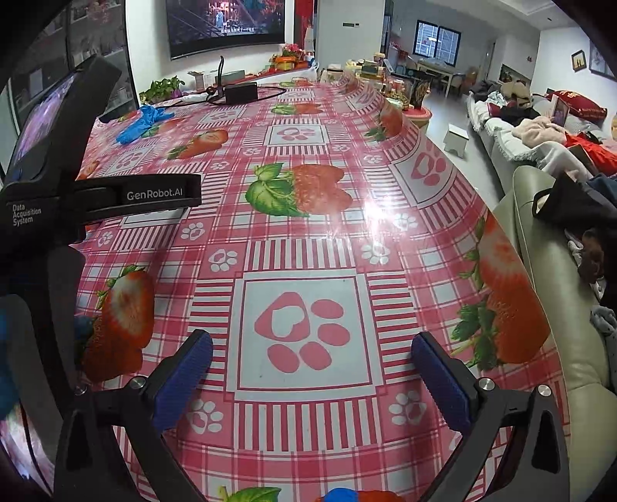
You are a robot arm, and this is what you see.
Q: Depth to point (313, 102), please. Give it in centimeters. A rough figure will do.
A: About 36 cm.
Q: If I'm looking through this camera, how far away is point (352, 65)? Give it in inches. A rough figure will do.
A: About 45 in from the camera.
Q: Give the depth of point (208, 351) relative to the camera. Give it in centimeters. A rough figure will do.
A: 10 cm, roughly.
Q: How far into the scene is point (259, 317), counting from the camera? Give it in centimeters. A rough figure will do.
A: About 12 cm.
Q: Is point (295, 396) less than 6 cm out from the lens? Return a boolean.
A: false
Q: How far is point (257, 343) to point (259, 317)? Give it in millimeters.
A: roughly 14 mm
